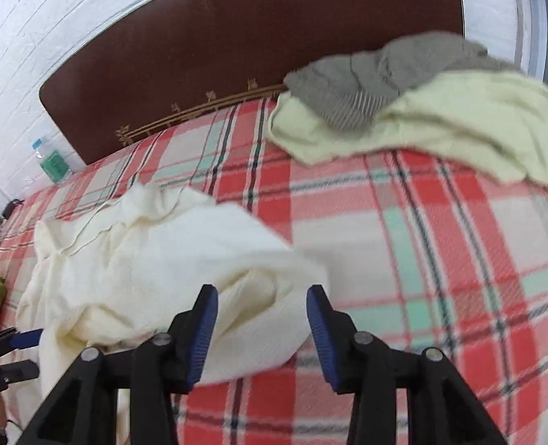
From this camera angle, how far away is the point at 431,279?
0.15 meters

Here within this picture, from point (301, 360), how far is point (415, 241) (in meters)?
0.12

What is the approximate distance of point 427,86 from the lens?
0.17 m

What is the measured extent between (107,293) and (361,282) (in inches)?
9.39

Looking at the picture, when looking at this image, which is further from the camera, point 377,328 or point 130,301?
point 130,301

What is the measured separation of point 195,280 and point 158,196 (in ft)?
0.40

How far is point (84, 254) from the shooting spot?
0.25m

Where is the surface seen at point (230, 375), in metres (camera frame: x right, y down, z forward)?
(-0.030, 0.107, 0.148)

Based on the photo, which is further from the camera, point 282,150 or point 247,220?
point 282,150

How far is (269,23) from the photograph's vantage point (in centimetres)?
28.7

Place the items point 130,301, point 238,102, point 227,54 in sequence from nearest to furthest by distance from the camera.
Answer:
1. point 130,301
2. point 227,54
3. point 238,102

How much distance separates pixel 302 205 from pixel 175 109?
32.7 cm

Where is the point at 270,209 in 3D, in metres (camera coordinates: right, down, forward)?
(-0.003, -0.012, 0.233)

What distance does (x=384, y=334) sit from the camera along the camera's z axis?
0.14 metres

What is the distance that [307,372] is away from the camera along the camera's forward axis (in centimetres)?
14.3

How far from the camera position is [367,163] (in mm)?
230

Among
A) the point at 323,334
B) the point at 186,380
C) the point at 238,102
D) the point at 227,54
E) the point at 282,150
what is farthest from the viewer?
the point at 238,102

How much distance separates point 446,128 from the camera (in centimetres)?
18.8

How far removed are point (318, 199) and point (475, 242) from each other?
15.0 cm

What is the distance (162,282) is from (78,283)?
13.3 cm

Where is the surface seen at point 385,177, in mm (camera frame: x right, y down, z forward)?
(106, -43, 217)

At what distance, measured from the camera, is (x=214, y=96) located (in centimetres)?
38.1

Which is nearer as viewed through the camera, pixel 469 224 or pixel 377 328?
pixel 377 328
